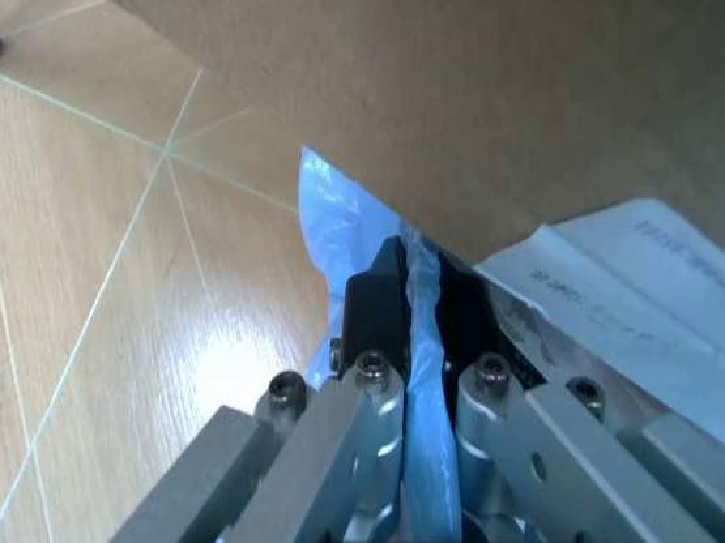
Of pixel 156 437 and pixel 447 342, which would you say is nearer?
pixel 447 342

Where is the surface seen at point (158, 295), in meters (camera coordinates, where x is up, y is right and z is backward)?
(-0.014, -0.162, -0.346)

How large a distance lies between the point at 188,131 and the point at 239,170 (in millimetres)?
55

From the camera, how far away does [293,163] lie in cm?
38.1

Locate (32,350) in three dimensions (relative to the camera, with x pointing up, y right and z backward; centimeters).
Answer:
(-4.5, -25.1, -33.1)

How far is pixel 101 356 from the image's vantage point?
0.332 m

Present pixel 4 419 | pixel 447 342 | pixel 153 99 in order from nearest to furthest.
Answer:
pixel 447 342, pixel 4 419, pixel 153 99

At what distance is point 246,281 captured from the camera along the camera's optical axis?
35.2 cm

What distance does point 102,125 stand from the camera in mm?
378

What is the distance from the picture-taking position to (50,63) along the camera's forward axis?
38.9 centimetres

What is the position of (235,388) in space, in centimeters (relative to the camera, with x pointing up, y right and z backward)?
(-6.7, -9.6, -33.2)

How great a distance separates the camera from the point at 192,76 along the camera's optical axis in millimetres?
395

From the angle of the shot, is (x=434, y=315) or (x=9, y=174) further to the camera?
(x=9, y=174)

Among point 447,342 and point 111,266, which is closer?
point 447,342

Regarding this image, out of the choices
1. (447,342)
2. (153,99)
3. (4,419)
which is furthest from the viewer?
(153,99)

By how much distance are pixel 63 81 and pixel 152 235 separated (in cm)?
14.4

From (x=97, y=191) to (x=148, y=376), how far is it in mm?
130

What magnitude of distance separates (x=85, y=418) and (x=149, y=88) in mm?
218

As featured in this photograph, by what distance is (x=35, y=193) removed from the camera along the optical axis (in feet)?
1.179

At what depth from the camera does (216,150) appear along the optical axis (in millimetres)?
378

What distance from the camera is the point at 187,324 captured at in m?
0.342

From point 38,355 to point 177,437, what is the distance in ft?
0.385
